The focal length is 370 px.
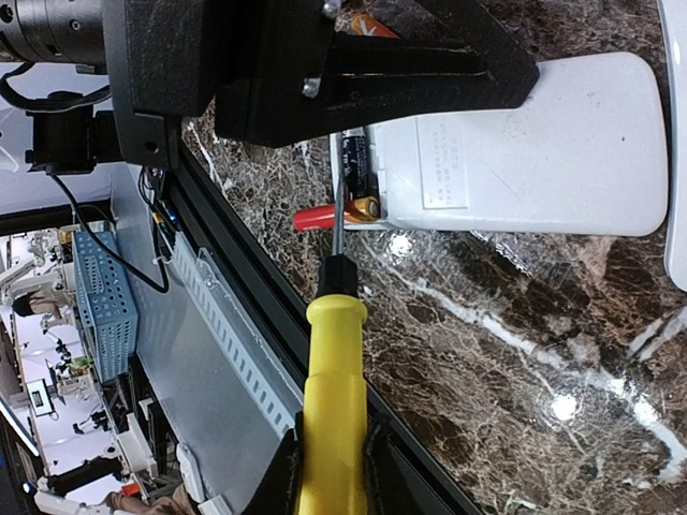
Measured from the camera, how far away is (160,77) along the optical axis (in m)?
0.058

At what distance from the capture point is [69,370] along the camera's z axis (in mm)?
2482

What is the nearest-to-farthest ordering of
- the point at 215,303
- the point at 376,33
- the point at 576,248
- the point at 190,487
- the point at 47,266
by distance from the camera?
the point at 576,248
the point at 376,33
the point at 215,303
the point at 190,487
the point at 47,266

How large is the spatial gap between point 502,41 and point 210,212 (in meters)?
0.258

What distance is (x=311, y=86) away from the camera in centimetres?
8.1

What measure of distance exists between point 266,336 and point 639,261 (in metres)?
0.227

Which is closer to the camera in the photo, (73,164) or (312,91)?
(312,91)

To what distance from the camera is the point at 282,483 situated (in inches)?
2.52

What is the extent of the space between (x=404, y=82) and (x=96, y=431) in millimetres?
3697

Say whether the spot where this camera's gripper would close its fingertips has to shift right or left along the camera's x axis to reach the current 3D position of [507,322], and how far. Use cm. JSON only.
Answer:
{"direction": "right", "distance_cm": 6.6}

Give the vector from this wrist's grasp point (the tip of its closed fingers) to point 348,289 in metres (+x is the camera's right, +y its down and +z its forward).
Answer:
(0.004, -0.042, 0.019)

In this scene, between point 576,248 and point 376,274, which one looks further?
point 376,274

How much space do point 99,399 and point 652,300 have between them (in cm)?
346.2

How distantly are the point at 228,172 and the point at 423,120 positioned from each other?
17.8 centimetres

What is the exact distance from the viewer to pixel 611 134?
0.077 m

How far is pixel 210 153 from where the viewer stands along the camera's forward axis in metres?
0.277

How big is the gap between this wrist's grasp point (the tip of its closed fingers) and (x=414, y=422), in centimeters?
9.3

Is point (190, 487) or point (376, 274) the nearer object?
point (376, 274)

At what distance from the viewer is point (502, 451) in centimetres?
13.5

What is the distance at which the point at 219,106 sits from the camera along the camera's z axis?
0.270ft

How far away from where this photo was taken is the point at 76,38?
0.069 metres

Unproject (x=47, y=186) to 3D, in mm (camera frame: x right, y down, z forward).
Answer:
(-509, -128, 510)

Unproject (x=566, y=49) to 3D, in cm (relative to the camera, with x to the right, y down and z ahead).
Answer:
(7.8, -7.0, 9.3)

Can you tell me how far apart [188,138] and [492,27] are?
0.294 metres

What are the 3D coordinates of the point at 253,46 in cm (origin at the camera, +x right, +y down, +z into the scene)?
(-1.7, -4.6, 7.0)

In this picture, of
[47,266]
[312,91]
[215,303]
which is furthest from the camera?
[47,266]

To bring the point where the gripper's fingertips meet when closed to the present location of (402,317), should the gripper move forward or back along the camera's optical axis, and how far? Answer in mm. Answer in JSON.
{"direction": "forward", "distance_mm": 73}
